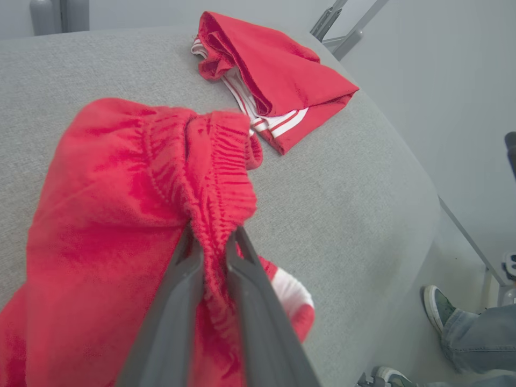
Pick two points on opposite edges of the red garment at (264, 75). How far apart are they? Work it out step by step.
Real size ~ 20.7 cm
Edges: (199, 23), (322, 123)
Size in pixels = sqrt((322 - 199)**2 + (123 - 23)**2) = 159 px
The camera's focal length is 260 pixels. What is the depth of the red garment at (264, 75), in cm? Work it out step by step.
Depth = focal length * real size / size in pixels = 260 * 20.7 / 159 = 33.8 cm
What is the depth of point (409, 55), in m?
0.884
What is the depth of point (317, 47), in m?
0.516
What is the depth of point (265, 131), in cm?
30.3
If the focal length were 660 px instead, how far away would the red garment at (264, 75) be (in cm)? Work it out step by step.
Depth = focal length * real size / size in pixels = 660 * 20.7 / 159 = 85.9 cm
